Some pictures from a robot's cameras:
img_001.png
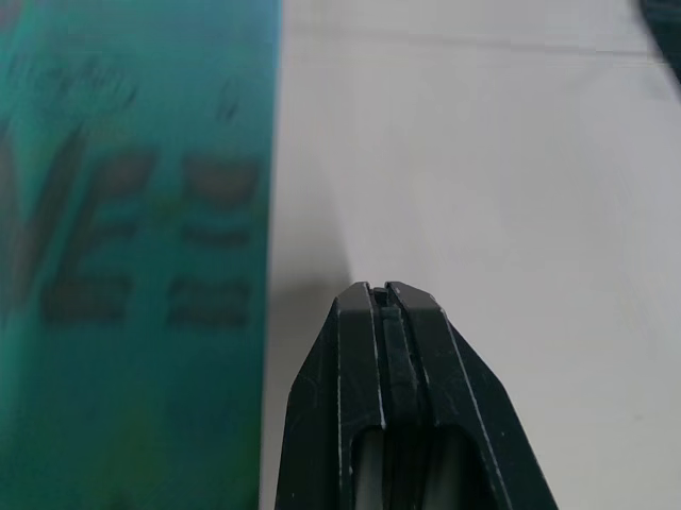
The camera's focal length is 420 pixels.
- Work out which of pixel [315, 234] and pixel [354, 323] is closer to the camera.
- pixel [354, 323]
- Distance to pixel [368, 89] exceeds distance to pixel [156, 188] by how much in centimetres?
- roughly 5.4 centimetres
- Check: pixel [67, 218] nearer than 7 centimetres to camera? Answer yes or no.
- no
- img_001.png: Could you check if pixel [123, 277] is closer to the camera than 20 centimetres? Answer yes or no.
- yes
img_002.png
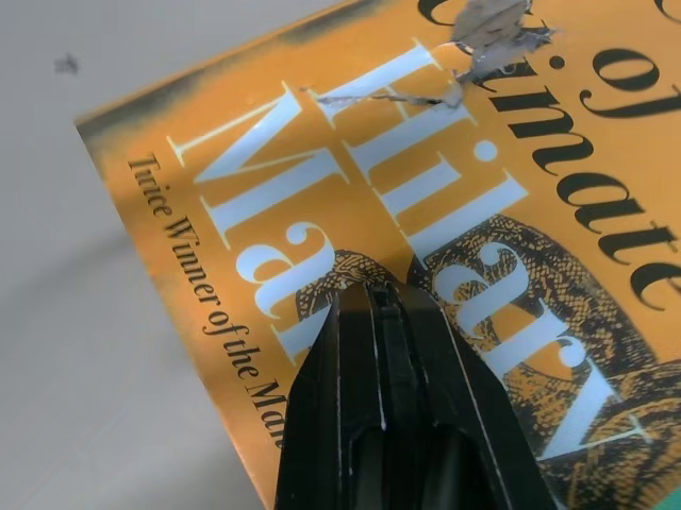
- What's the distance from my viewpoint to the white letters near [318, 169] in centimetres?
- roughly 11.7 centimetres
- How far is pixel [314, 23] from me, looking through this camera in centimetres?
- roughly 13.0 centimetres
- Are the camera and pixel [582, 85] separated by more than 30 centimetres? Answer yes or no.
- no
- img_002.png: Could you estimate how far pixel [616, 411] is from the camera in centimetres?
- roughly 9.3 centimetres
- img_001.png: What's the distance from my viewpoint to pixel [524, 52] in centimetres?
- roughly 18.1 centimetres
